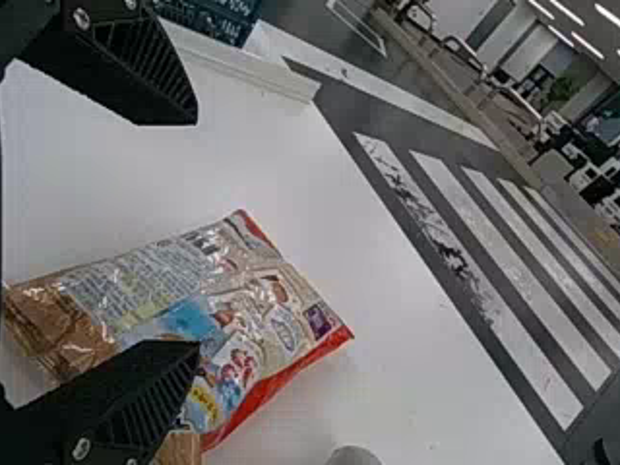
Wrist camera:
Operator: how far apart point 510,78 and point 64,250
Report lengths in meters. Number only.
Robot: 15.34
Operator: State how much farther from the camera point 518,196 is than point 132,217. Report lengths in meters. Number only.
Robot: 4.45
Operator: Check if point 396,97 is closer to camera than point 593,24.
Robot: yes
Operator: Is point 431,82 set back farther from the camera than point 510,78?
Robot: no
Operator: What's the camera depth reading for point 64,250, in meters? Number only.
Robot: 0.34
